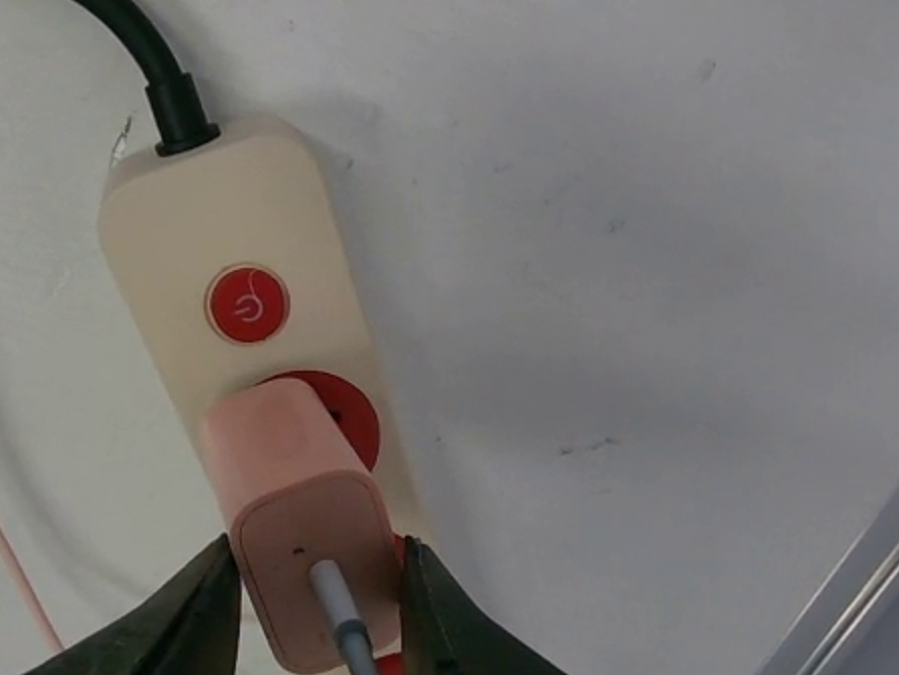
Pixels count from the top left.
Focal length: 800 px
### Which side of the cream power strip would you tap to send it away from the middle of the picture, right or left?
Right.

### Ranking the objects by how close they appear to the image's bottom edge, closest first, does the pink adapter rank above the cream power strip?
Yes.

